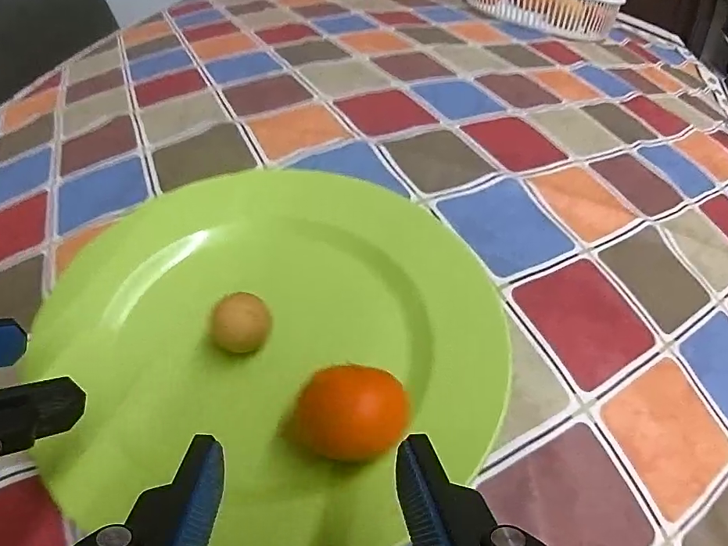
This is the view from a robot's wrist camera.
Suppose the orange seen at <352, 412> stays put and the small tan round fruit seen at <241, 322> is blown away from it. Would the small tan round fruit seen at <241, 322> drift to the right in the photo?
No
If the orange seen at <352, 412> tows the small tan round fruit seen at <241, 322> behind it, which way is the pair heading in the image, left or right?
Right
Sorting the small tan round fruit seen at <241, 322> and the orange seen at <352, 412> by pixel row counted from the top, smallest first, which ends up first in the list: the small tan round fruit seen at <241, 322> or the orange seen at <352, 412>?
The small tan round fruit
